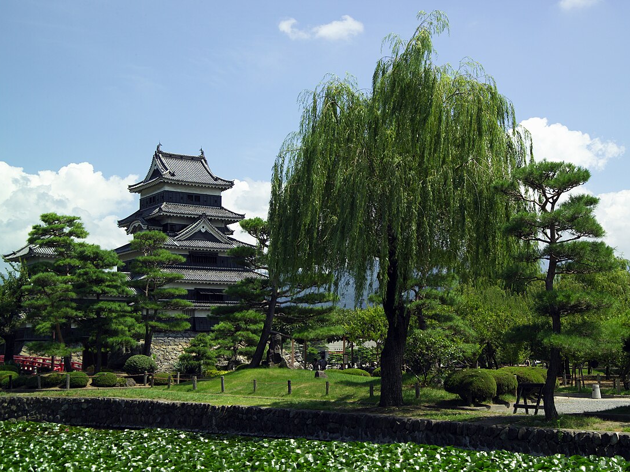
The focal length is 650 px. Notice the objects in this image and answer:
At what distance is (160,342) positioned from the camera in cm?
3720

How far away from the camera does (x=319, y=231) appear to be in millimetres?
17610

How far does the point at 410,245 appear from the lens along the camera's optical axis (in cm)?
1600

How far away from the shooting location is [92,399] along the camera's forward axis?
22.6 m

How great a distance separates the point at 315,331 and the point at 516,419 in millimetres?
14781

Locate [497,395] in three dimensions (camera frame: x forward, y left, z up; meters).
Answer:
(18.60, -5.20, -4.55)

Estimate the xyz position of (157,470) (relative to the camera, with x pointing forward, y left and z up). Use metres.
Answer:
(11.14, 2.69, -4.01)

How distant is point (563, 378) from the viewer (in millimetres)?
29786

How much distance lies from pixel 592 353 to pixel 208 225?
93.4ft

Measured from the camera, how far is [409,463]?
36.2 feet

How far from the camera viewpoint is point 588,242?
13549 mm

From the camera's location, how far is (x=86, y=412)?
22580 mm

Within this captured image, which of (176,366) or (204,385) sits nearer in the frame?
(204,385)

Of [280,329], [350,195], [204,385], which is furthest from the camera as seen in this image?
[280,329]

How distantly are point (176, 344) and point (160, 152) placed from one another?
1326 centimetres

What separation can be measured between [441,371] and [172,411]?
9269 mm

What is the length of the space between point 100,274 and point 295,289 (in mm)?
9099

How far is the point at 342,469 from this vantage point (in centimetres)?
1069

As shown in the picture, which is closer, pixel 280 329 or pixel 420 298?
pixel 420 298

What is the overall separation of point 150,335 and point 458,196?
21674mm

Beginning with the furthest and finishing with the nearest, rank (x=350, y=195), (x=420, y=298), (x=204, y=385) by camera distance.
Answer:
(x=204, y=385) → (x=420, y=298) → (x=350, y=195)

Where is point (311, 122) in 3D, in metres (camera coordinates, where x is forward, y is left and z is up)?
(17.95, 0.10, 3.13)

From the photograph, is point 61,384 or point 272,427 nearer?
point 272,427
